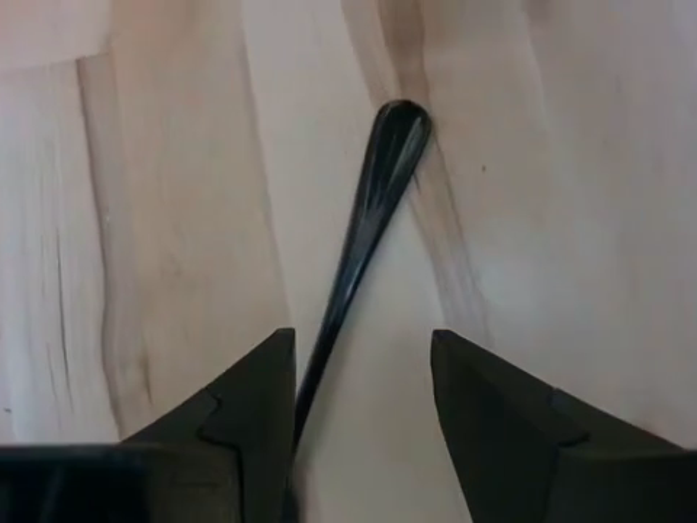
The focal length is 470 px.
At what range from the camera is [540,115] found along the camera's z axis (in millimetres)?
142

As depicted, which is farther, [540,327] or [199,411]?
[540,327]

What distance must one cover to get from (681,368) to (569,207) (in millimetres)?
52

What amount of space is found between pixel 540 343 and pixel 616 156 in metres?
0.059

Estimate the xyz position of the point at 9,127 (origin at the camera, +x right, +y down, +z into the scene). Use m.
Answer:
(-0.109, -0.043, 0.144)

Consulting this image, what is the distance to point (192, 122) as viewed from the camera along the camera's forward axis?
0.143m

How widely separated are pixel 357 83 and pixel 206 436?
0.117 m

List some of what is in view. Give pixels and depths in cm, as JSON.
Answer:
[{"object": "dark fork", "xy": [375, 205], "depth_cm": 13.7}]

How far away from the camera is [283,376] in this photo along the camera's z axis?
0.083 meters

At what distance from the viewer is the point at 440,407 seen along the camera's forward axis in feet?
0.323

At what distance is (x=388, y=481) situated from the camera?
12.7cm

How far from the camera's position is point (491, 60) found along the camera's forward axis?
0.474 ft

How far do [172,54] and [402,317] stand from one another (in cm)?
10.9

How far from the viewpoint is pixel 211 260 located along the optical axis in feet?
0.448

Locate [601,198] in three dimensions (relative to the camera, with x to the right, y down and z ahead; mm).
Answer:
(72, -18, 138)

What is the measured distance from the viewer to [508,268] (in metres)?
0.135

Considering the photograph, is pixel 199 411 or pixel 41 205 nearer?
pixel 199 411
